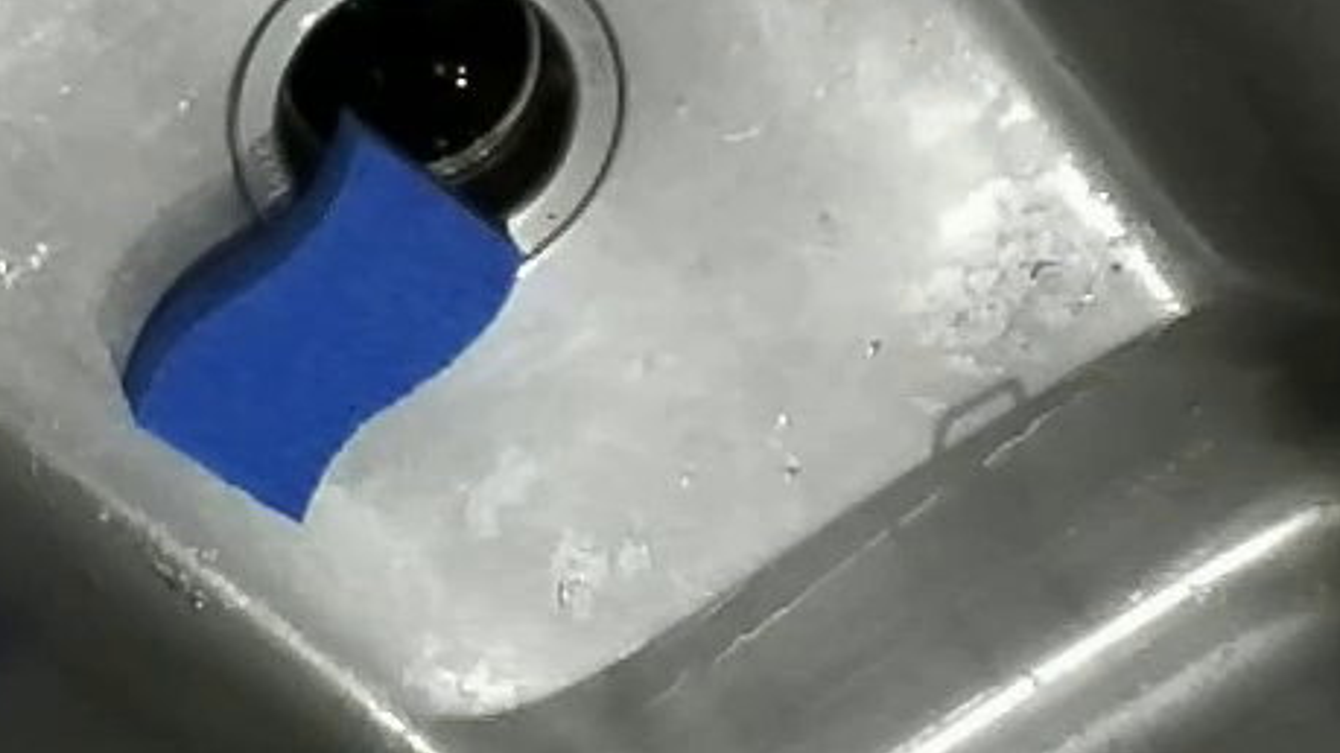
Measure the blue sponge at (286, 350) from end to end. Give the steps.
Actual size ≈ 11.2 cm
Opposite edges: (185, 455), (441, 191)
Size in pixels = sqrt((441 - 185)^2 + (455 - 191)^2) = 368 px
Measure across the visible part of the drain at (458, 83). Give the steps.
Actual size ≈ 11.4 cm
Opposite edges: (249, 51), (621, 109)
Size in pixels = sqrt((621 - 249)^2 + (109 - 51)^2) = 376 px
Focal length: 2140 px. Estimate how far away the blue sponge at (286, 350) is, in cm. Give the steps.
Distance = focal length * actual size / size in pixels = 2140 * 11.2 / 368 = 65.1 cm
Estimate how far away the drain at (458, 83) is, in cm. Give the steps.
Distance = focal length * actual size / size in pixels = 2140 * 11.4 / 376 = 64.9 cm
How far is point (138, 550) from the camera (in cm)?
69.9
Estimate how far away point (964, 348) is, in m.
0.717
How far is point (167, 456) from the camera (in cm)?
68.8
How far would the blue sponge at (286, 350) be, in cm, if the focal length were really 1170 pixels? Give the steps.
Distance = focal length * actual size / size in pixels = 1170 * 11.2 / 368 = 35.6 cm
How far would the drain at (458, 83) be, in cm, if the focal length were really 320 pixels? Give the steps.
Distance = focal length * actual size / size in pixels = 320 * 11.4 / 376 = 9.7 cm
